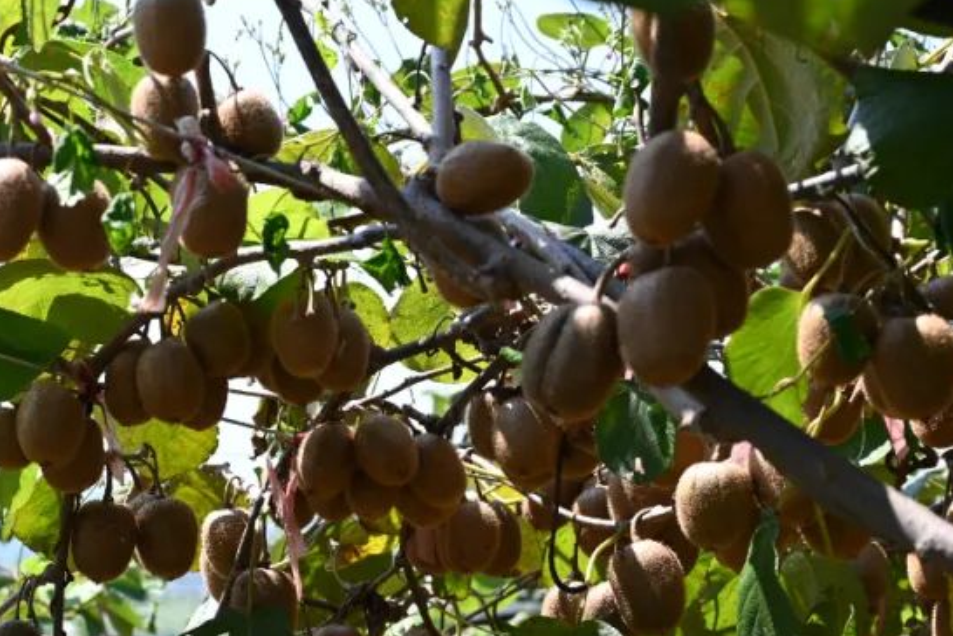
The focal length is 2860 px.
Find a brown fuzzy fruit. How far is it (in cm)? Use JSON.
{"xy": [669, 187], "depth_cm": 143.2}
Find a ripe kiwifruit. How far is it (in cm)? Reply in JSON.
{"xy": [665, 325], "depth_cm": 141.9}
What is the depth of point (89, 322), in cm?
190.2
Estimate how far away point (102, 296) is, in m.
1.902
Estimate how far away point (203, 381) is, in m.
1.760
